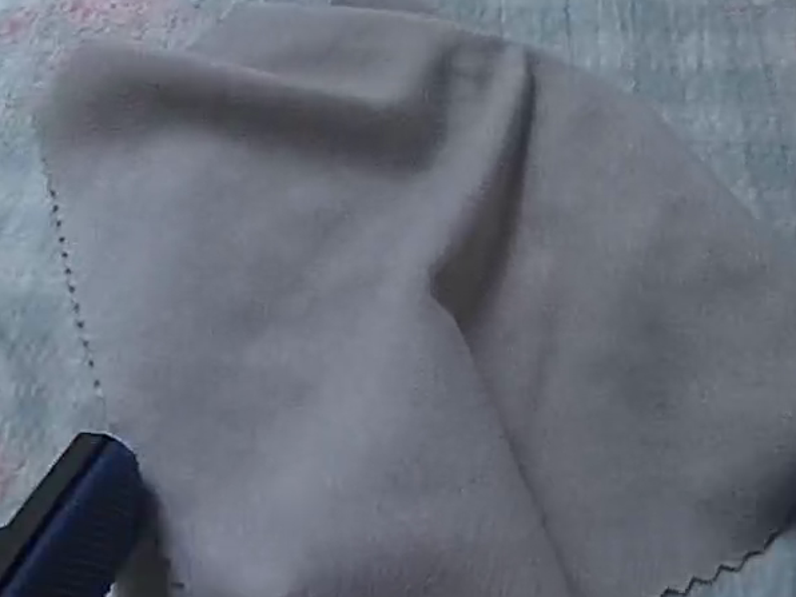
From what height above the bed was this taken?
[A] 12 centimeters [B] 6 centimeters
A
